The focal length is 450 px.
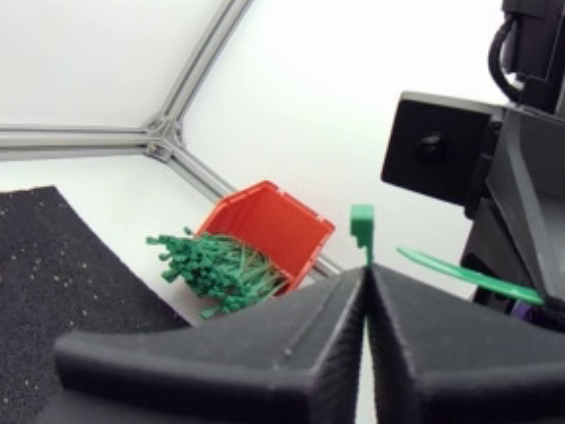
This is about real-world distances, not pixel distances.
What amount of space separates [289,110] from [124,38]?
1.112ft

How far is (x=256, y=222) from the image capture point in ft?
2.457

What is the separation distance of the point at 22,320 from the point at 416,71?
2.333 feet

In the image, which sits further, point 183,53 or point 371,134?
point 183,53

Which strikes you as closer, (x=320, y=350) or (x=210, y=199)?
(x=320, y=350)

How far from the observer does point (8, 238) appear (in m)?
0.430

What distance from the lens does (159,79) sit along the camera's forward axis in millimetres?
836

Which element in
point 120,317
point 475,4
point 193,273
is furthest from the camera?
point 475,4

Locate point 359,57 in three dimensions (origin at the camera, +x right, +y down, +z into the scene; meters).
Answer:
(0.138, -0.282, 0.771)

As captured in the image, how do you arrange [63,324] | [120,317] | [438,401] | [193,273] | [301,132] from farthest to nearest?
1. [301,132]
2. [193,273]
3. [120,317]
4. [63,324]
5. [438,401]

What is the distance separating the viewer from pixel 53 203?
1.760 feet

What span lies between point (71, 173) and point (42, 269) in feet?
0.846

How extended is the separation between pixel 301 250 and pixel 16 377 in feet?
1.622

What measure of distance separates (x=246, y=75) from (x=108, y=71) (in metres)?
0.280

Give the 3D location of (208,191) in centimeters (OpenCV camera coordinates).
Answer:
(-14.7, -3.9, 88.1)

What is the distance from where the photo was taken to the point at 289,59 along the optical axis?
0.819 meters

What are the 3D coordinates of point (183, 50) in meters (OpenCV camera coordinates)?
(-0.206, -0.313, 0.831)

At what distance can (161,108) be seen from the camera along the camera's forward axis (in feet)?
2.939

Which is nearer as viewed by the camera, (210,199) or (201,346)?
(201,346)

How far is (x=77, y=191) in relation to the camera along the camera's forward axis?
0.618 metres

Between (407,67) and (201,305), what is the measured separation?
1.748 ft

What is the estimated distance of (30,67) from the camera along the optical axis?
0.547 m

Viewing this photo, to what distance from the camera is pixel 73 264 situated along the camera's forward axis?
472mm
